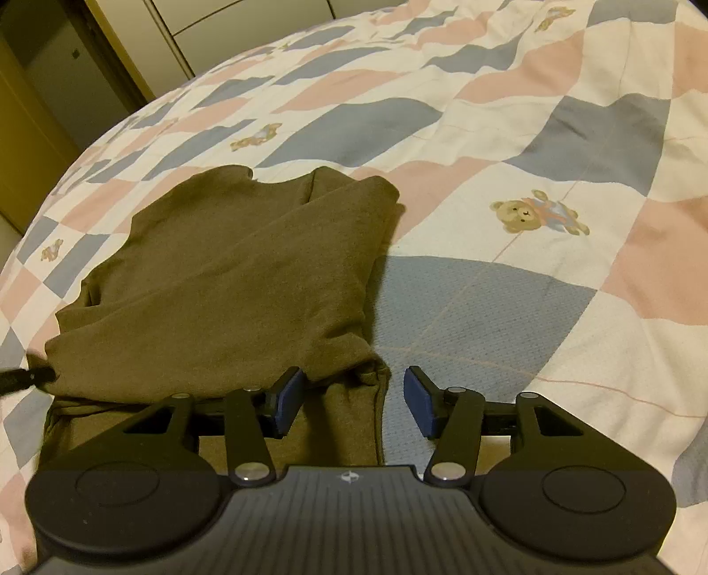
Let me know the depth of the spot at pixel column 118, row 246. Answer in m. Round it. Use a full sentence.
The camera is separated from the spot at pixel column 118, row 246 by 0.36m.
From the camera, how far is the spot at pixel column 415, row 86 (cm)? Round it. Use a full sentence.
The spot at pixel column 415, row 86 appears at a camera distance of 36cm.
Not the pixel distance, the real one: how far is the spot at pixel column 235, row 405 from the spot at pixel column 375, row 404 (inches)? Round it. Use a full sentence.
The distance of the spot at pixel column 235, row 405 from the spot at pixel column 375, row 404 is about 3in.
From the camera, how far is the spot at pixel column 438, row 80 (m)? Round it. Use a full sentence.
From the lens, the spot at pixel column 438, row 80 is about 0.35m away.
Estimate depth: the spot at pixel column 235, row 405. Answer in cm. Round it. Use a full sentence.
The depth of the spot at pixel column 235, row 405 is 9cm.
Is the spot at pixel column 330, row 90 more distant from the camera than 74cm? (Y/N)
N.
